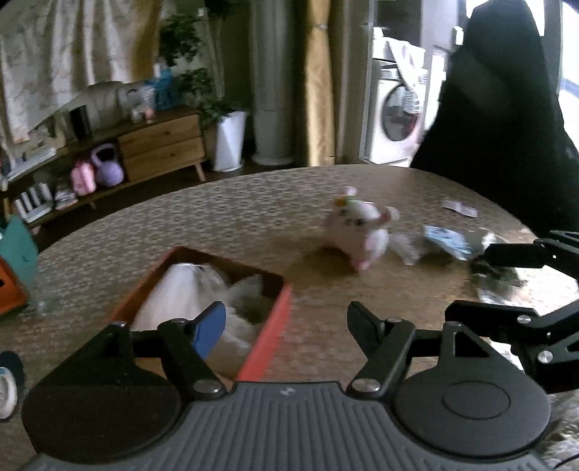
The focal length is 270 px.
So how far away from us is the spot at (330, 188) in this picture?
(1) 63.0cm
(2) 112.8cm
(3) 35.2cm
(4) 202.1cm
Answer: 1
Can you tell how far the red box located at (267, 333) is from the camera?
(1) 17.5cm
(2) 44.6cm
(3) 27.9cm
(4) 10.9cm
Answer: 3
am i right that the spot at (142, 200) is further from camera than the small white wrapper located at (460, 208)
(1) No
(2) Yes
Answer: 2
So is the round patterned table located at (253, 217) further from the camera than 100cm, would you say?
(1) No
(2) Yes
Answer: 1
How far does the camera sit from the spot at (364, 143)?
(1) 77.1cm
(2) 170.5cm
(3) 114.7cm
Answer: 2
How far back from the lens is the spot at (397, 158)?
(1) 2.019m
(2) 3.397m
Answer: 1
